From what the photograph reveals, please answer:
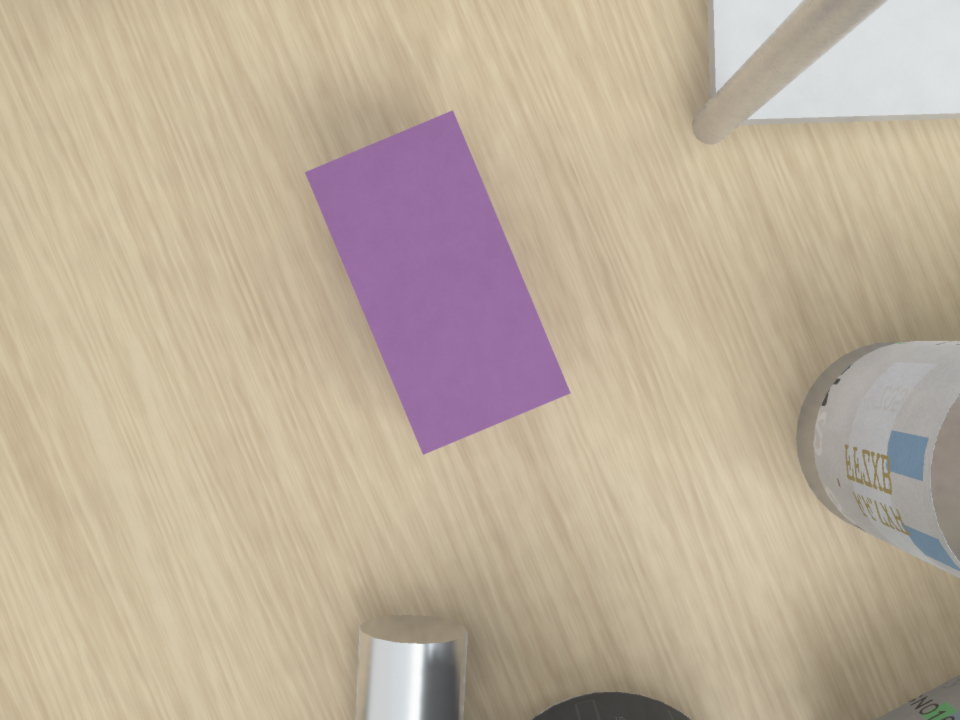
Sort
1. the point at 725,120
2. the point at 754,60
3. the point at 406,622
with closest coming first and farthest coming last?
the point at 754,60 → the point at 725,120 → the point at 406,622

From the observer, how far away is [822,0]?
17.4 centimetres

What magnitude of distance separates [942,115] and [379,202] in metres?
0.149

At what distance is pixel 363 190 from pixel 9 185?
0.110m

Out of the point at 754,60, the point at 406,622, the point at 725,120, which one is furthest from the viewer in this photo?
the point at 406,622

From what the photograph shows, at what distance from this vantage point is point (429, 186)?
9.08 inches

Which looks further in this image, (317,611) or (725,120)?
(317,611)

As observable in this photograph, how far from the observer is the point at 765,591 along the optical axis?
282 mm

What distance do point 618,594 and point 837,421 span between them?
7.3cm

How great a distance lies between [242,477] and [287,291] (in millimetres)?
50

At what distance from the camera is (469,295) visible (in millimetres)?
231

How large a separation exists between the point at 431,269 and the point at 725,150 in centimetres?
9.6

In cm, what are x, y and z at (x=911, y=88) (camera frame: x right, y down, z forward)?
(10.9, -6.9, 27.3)

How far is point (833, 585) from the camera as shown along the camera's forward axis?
0.926 feet

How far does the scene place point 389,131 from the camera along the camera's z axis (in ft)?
0.921

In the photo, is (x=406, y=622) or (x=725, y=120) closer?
(x=725, y=120)

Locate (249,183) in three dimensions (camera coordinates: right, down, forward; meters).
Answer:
(-0.060, -0.046, 0.281)

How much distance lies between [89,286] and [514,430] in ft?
0.383

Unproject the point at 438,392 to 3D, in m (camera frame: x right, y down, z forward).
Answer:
(-0.009, 0.007, 0.231)

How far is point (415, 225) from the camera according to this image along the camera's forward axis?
0.757ft

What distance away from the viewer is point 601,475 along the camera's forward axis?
0.925ft

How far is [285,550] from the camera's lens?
0.282 metres

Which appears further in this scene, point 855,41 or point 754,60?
point 855,41
